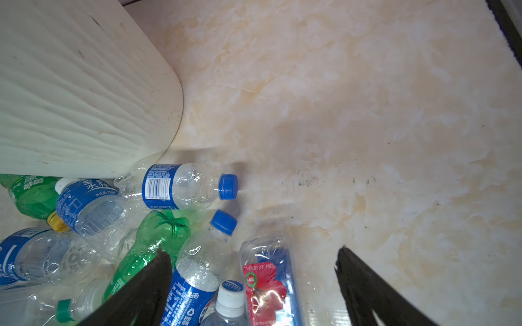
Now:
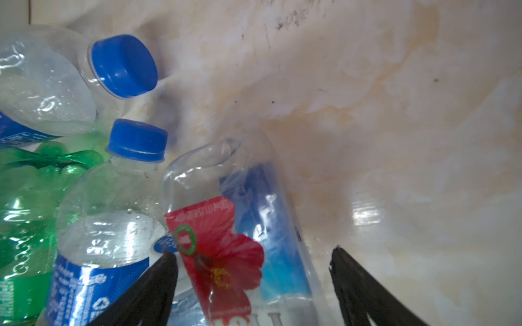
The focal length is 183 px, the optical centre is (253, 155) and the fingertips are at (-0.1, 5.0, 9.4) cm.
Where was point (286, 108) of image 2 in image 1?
[298, 222]
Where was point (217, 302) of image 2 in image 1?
[259, 315]
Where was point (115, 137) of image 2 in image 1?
[215, 218]
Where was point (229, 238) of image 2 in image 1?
[273, 281]
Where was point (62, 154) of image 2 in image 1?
[174, 218]
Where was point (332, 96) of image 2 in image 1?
[320, 222]
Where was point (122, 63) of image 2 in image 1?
[231, 186]
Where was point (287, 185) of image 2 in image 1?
[295, 263]
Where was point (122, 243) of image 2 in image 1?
[211, 277]
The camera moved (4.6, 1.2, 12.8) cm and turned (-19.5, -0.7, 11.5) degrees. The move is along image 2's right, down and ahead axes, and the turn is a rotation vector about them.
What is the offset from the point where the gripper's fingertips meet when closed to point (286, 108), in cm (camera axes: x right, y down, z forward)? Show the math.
In image 1: (298, 222)
Lens distortion: small, but non-square pixels can throw off triangulation
Depth: about 11.3 cm
Right of the camera: about 2.0 cm
Down from the camera: about -2.7 cm
Offset = (right, down, depth) - fingertips = (2.0, -2.7, 11.3) - (-0.1, 5.0, 9.4) = (2.1, -7.7, 1.9) cm
Between the fingers? no
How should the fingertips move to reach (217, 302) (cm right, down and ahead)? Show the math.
In image 1: (259, 315)
Lens distortion: small, but non-square pixels can throw off triangulation
Depth: about 7.8 cm
Right of the camera: about -1.5 cm
Down from the camera: about 5.9 cm
Offset = (right, down, depth) - fingertips = (-1.5, 5.9, 7.8) - (-0.1, 5.0, 9.4) = (-1.4, 0.9, -1.6) cm
Between the fingers? yes
